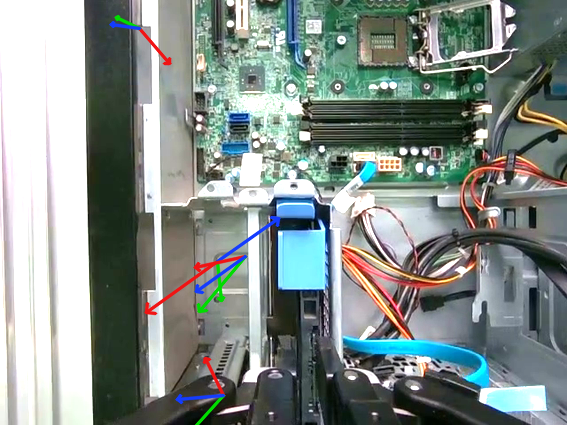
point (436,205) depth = 30.3 centimeters
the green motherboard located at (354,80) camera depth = 29.1 centimeters
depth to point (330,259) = 16.4 centimeters
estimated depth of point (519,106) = 27.7 centimeters
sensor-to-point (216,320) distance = 30.7 centimeters
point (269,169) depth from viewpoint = 29.2 centimeters
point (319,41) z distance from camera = 29.1 centimeters
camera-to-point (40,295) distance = 31.1 centimeters
